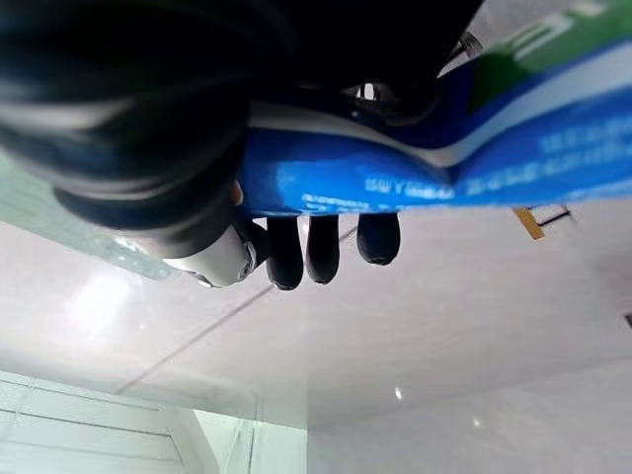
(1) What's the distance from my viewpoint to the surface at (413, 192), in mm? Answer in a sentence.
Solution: Measured from the camera, the surface at (413, 192) is 66 mm away.
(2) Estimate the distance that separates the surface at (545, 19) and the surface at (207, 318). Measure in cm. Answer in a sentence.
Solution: The surface at (207, 318) lies at a distance from the surface at (545, 19) of about 71.0 cm.
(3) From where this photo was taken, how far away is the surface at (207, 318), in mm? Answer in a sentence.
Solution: The surface at (207, 318) appears at a camera distance of 693 mm.
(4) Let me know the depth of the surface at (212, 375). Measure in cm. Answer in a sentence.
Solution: The camera sees the surface at (212, 375) at a depth of 93.5 cm.
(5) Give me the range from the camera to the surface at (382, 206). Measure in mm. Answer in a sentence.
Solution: From the lens, the surface at (382, 206) is about 70 mm away.
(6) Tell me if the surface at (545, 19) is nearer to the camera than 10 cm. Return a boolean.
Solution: True
